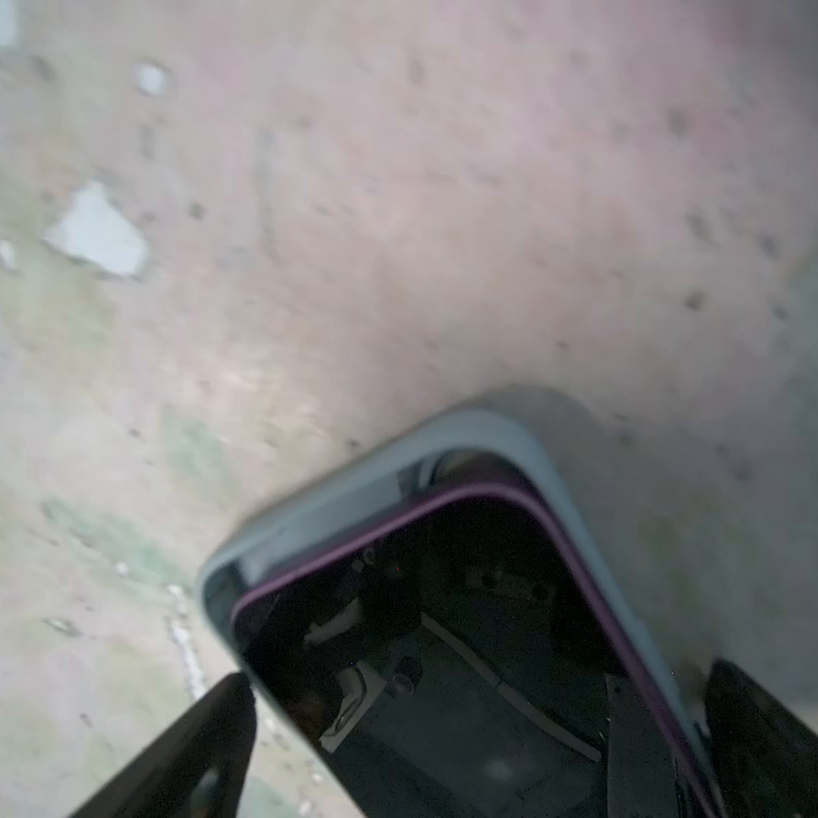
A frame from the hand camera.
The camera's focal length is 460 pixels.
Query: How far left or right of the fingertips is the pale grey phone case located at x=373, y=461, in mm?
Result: 17 mm left
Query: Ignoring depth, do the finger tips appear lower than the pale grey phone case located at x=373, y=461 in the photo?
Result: yes
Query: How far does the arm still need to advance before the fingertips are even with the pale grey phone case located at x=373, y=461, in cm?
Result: 1.1 cm
